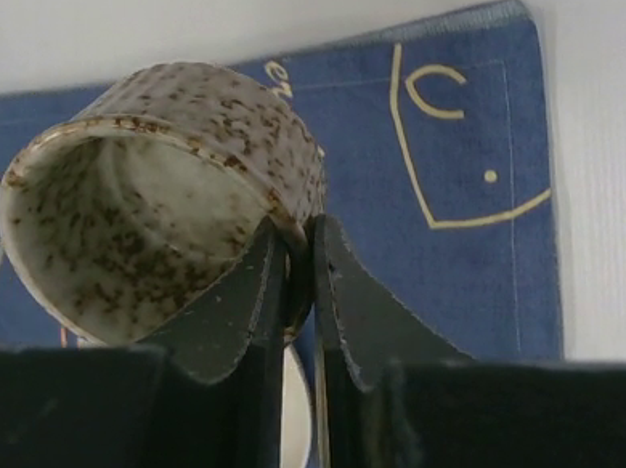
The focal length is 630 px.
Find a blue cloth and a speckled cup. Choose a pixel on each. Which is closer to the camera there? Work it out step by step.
Blue cloth: at (422, 111), depth: about 35.4 cm
Speckled cup: at (134, 201), depth: about 17.3 cm
Comparison: 17.3 < 35.4
Answer: speckled cup
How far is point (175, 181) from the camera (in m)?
0.169
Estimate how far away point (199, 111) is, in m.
0.130
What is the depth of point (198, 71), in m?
0.142
